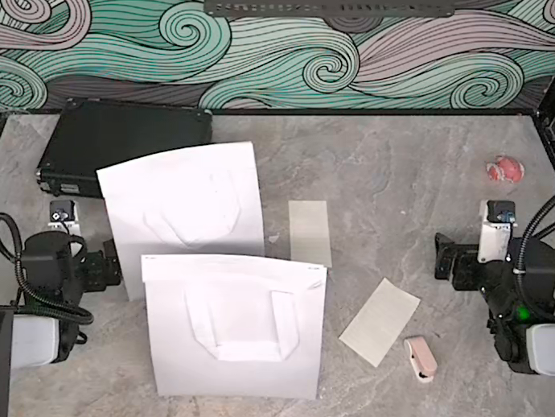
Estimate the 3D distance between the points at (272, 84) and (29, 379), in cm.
70.9
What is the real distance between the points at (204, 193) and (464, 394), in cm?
48.4
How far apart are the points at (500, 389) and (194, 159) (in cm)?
56.6
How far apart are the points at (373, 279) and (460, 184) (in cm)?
28.2
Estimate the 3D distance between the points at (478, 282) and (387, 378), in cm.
19.9
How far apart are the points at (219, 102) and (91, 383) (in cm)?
62.5
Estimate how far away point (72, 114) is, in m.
1.163
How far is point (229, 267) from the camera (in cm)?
73.0
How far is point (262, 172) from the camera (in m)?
1.136
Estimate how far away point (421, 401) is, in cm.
85.7
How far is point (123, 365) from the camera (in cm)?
88.9
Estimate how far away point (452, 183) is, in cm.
111.9
